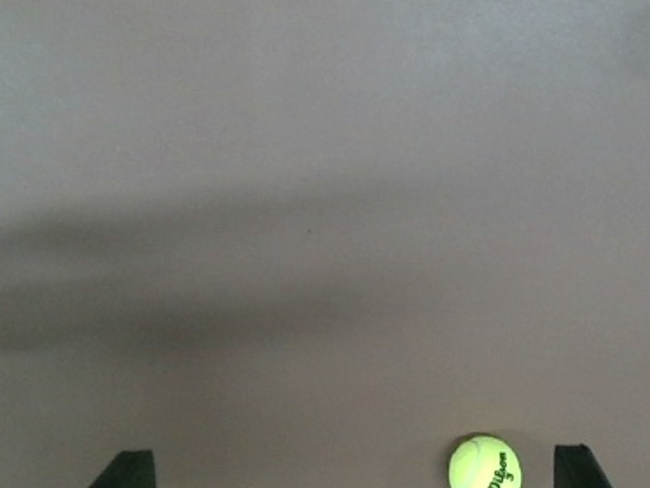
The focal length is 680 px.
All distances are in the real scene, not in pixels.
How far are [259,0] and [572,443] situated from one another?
20.25 inches

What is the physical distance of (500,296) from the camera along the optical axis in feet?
2.068

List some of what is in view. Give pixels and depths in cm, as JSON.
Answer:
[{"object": "ball", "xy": [484, 473], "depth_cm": 61.6}]

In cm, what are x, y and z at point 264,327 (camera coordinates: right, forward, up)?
(-5.6, 66.7, -8.0)

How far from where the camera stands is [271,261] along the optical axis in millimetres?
651

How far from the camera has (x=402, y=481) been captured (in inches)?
27.01

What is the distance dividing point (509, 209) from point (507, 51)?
142mm

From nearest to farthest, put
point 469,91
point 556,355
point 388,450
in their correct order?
point 469,91 → point 556,355 → point 388,450

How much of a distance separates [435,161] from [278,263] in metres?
0.176

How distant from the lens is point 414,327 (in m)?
0.648

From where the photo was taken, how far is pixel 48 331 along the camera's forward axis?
2.281ft

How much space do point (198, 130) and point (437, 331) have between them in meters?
0.292

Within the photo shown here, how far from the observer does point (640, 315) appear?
61.7 centimetres

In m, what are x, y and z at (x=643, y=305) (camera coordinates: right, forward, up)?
(0.302, 0.614, -0.058)

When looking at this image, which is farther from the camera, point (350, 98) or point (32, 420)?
point (32, 420)

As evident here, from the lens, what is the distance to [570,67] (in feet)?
1.887

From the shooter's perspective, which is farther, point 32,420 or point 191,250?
point 32,420

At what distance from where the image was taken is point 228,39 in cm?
60.9
